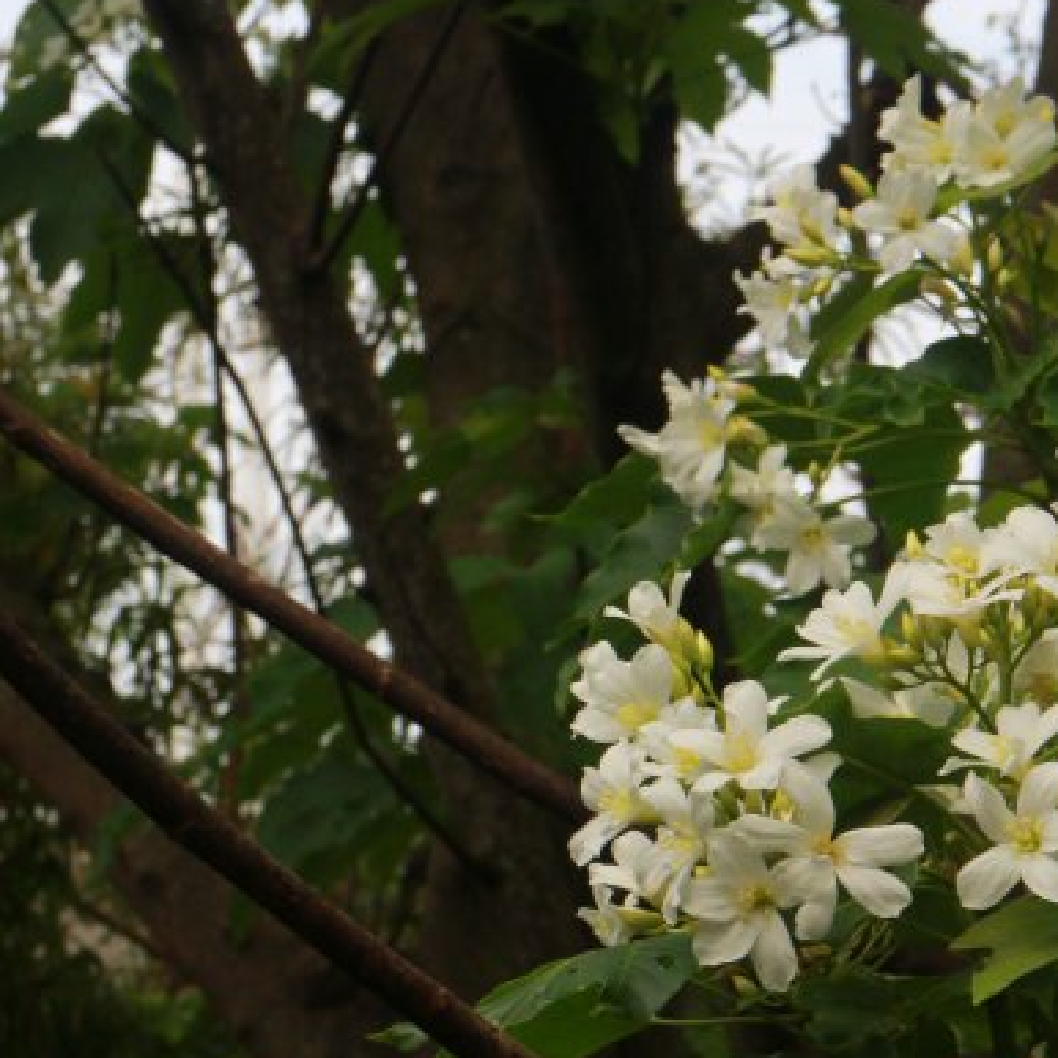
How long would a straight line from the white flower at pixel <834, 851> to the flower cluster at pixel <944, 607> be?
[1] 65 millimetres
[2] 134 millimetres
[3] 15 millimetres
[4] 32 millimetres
[1] 65 millimetres

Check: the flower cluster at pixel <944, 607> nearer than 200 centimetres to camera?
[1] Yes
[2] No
[1] Yes

